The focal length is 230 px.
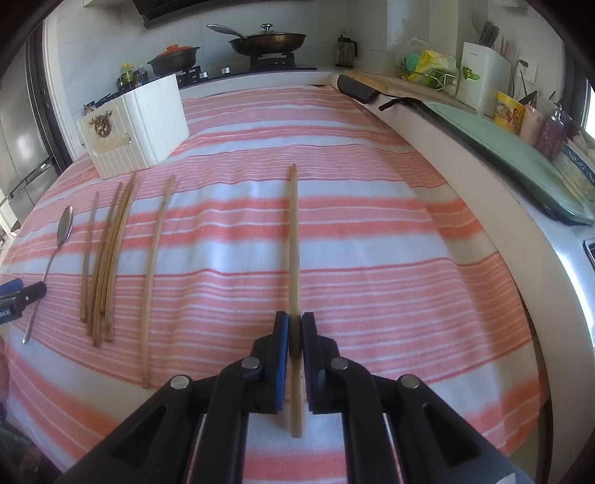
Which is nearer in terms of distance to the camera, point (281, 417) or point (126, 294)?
point (281, 417)

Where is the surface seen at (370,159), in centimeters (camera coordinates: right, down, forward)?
(8.7, -9.9, 25.2)

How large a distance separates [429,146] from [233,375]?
295 mm

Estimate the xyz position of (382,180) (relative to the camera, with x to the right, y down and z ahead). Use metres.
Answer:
(0.089, -0.065, 0.222)

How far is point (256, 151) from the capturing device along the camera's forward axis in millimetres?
271

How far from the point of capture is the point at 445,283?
135 mm

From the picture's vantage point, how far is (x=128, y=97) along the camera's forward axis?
18.9 cm

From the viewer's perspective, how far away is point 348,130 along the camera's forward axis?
0.325 m

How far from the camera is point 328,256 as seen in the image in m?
0.159

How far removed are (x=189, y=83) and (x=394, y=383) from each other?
98.8 centimetres

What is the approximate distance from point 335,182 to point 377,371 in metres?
0.174

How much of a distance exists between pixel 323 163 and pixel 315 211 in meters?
0.084

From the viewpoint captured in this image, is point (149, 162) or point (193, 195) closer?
point (193, 195)

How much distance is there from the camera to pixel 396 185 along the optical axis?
0.713 ft

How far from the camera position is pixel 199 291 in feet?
0.451

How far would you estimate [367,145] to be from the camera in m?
0.282

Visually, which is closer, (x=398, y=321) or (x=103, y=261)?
(x=398, y=321)

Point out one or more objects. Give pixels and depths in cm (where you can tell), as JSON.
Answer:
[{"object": "spoon", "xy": [62, 231]}, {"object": "pan", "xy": [268, 37]}, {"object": "knife block", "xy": [483, 81]}, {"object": "green tray", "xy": [521, 159]}, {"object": "holder", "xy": [137, 123], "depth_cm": 22.0}]
